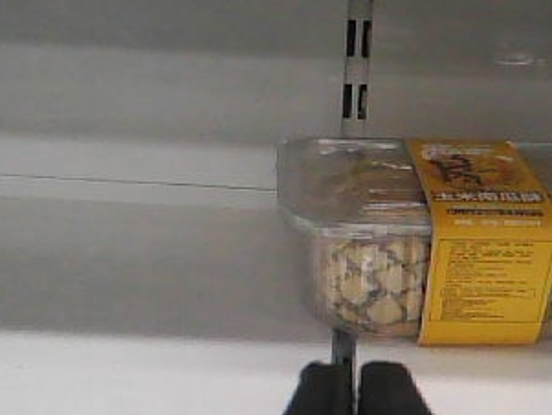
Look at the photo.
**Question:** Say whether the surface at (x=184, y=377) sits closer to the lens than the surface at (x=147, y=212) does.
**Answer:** yes

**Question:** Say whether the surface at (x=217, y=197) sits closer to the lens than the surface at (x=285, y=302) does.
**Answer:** no

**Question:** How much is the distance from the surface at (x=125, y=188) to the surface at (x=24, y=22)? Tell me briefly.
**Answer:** Looks like 0.147 metres.

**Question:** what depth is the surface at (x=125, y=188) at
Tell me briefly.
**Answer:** It's about 0.750 metres away.

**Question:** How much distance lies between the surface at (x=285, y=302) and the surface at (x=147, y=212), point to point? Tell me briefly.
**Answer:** My estimate is 0.182 metres.

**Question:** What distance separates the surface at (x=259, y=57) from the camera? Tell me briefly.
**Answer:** The surface at (x=259, y=57) sits about 0.693 metres away.

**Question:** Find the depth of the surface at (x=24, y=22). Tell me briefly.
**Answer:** That's 0.702 metres.

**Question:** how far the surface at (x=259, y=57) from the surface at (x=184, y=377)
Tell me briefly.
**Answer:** I get 0.275 metres.

